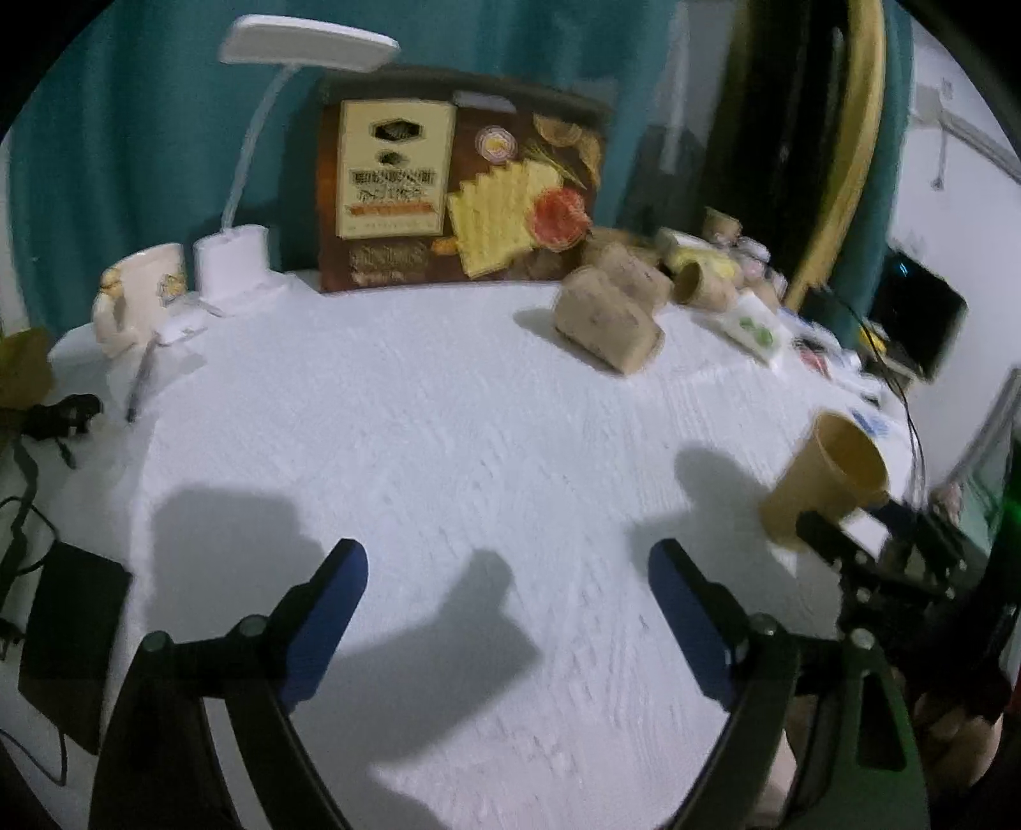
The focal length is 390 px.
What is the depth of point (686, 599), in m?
0.084
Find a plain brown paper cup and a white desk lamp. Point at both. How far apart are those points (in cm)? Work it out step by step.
Plain brown paper cup: at (593, 312), depth ≈ 31.6 cm
White desk lamp: at (231, 260), depth ≈ 31.9 cm
Offset across the image ≈ 38.2 cm
Depth offset = 31.9 - 31.6 = 0.3 cm
Straight-line distance = √(offset across the image² + depth offset²) = √(38.2² + 0.3²) = 38.2 cm
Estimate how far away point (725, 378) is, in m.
0.371
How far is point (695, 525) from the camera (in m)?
0.219
